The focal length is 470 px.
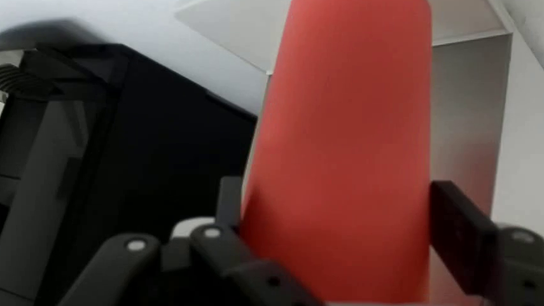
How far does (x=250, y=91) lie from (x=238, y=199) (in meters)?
0.34

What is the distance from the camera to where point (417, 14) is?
7.04 inches

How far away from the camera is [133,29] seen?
1.293ft

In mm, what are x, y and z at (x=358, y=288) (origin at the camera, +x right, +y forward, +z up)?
(25, 135, -39)

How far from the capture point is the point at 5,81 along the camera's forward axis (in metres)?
0.49

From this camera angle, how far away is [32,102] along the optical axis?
0.54 meters

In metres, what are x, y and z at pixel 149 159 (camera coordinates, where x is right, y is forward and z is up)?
(-0.119, 0.447, -0.006)

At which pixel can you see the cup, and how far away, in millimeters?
(352, 110), 155 millimeters

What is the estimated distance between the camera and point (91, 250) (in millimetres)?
402

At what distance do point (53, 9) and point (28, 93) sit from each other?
0.17 metres

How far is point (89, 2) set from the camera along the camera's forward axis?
36.4cm

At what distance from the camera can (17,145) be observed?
51.6 centimetres

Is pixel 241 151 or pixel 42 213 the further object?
pixel 241 151

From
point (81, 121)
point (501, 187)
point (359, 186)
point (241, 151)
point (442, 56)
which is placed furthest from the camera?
point (241, 151)

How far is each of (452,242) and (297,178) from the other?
0.05 m

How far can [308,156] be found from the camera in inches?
5.94

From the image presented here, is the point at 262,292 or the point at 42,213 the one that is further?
the point at 42,213

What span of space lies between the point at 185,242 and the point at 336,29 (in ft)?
0.31
